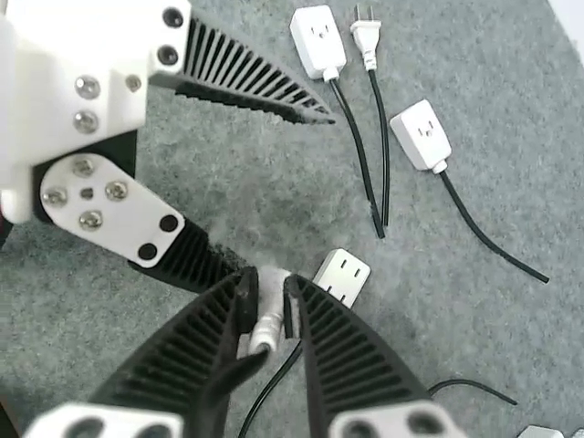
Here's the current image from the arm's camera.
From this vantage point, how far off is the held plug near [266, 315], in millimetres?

I'd estimate 123 millimetres.

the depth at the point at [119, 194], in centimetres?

Roughly 11.6 centimetres.

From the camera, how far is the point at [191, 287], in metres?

It's about 0.139 metres away.

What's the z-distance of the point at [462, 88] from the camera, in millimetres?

About 367 millimetres from the camera.

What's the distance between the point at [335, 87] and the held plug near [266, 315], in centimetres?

24.0 centimetres or so.

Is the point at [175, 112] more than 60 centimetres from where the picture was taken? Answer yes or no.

no

